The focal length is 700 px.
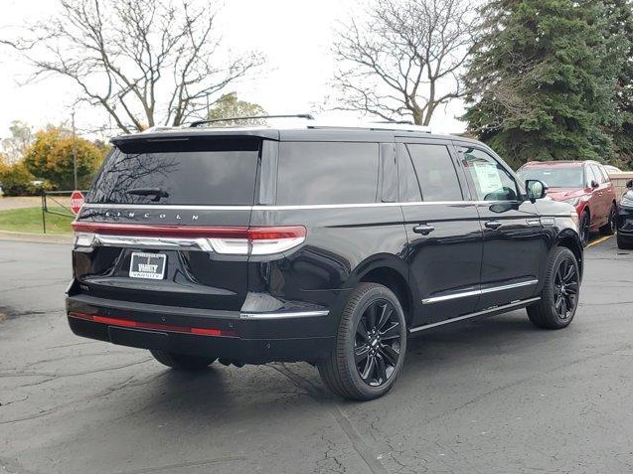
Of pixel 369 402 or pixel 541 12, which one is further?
pixel 541 12

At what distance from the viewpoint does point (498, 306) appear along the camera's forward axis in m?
6.15

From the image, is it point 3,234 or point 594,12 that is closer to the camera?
point 3,234

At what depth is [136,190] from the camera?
15.1 ft

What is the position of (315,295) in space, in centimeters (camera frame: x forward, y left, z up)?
(437, 1, -36)

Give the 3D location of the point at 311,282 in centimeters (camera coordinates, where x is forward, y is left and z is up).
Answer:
(434, 3, -28)

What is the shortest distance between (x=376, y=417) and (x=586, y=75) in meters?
30.1

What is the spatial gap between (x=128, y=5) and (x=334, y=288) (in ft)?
80.0

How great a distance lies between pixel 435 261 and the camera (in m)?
5.32

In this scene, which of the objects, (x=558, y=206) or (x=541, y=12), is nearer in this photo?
(x=558, y=206)

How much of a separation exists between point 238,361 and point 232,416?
1.60ft

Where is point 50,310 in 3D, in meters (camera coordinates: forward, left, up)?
(8.74, 3.31, -0.91)

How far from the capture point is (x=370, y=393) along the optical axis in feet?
15.7

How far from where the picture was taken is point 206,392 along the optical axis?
17.0ft

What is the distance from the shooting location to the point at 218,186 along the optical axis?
14.4 feet

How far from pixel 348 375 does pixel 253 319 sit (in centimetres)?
84

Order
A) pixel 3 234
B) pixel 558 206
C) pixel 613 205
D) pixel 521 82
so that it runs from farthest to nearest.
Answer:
1. pixel 521 82
2. pixel 3 234
3. pixel 613 205
4. pixel 558 206

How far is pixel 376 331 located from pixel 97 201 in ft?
6.97

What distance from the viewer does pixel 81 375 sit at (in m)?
5.76

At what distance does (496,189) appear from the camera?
6268 millimetres

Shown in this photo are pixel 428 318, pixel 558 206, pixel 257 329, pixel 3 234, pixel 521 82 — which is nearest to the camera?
pixel 257 329

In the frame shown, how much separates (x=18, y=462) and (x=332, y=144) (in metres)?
2.75

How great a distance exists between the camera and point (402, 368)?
18.6 feet
